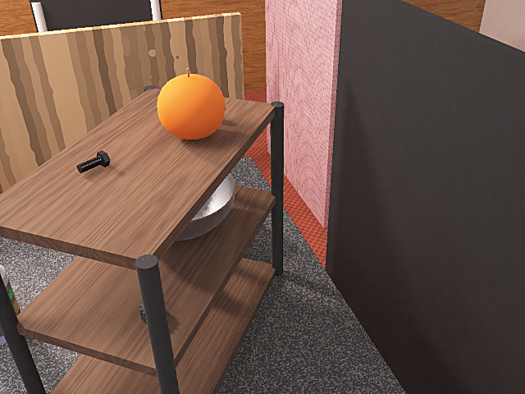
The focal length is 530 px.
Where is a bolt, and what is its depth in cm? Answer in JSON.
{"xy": [94, 162], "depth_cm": 56.8}
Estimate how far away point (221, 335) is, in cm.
74.9
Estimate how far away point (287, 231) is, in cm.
97.1
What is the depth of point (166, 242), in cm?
47.5
